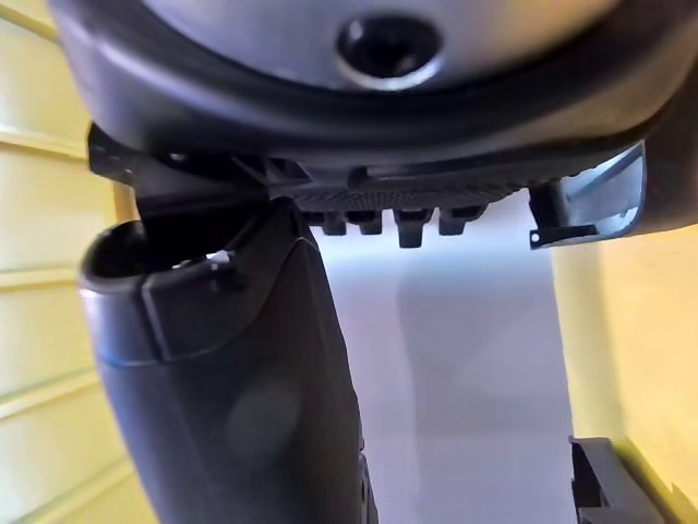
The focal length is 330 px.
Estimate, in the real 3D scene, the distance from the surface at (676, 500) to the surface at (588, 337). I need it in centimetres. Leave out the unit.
6.3
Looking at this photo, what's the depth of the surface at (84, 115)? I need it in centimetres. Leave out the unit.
15.6
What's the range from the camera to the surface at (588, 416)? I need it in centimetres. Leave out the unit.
14.4
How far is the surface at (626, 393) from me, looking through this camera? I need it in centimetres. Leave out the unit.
14.7
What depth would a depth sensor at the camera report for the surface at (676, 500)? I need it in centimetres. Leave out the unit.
11.6
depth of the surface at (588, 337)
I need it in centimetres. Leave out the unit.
13.8
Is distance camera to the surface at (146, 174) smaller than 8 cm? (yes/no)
yes
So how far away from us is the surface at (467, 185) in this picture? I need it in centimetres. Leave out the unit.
7.1
